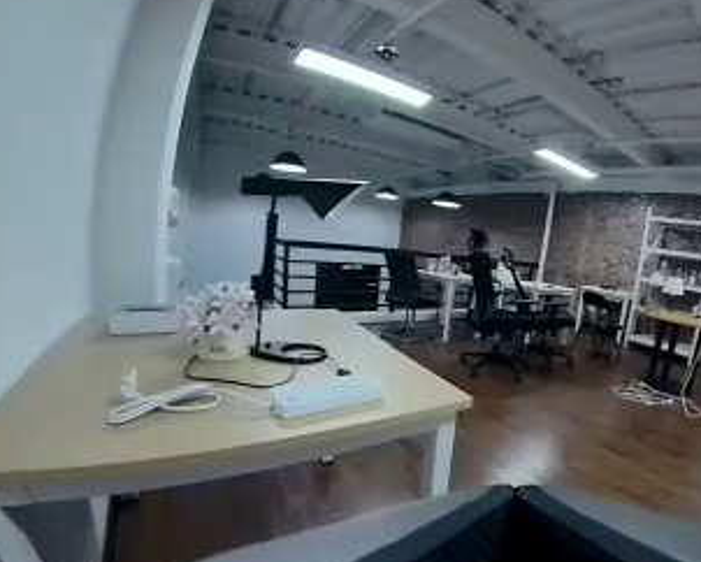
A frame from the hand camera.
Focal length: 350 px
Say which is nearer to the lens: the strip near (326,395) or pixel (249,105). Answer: The strip near (326,395)
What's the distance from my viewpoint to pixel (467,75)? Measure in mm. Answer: 3327 millimeters
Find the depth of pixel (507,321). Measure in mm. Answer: 2638 millimeters
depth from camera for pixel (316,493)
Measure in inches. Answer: 57.4 inches
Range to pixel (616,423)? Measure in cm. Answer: 173.3 centimeters
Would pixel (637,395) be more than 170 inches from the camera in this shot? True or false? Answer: False
